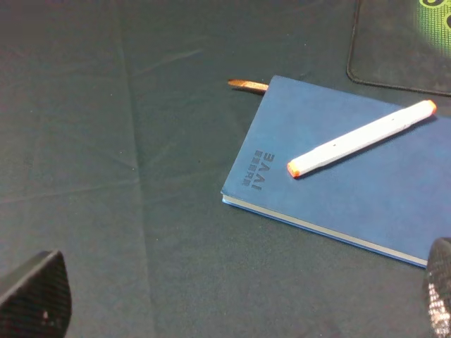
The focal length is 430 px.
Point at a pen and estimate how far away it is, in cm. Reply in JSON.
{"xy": [399, 120], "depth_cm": 38.9}
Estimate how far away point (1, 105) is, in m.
0.462
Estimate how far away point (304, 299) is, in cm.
34.2
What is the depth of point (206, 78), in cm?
46.9
